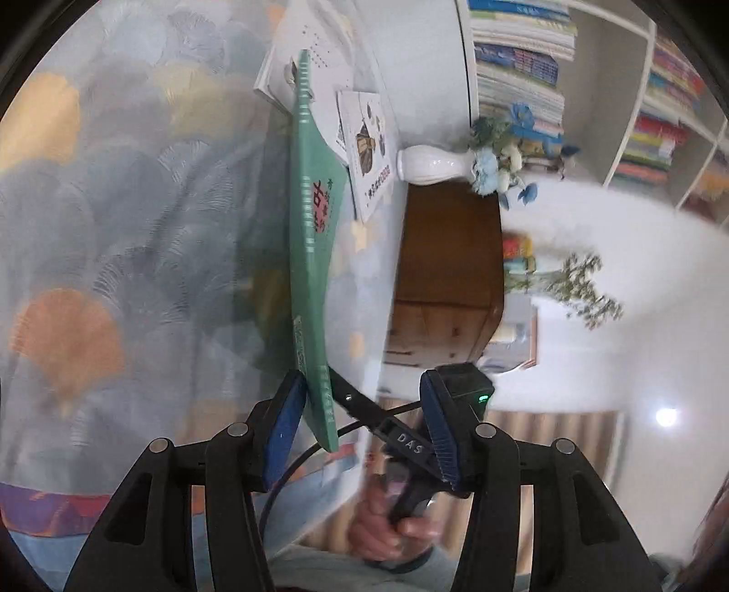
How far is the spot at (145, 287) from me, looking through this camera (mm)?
Around 97 mm.
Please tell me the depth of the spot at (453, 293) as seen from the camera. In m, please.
Around 0.576 m.
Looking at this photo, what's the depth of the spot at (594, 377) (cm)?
Around 131.4 cm.
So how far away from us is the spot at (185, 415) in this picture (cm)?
Around 11.9 cm.
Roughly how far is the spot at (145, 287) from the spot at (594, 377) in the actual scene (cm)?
Around 207.3 cm.
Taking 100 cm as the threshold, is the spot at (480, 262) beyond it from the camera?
No.
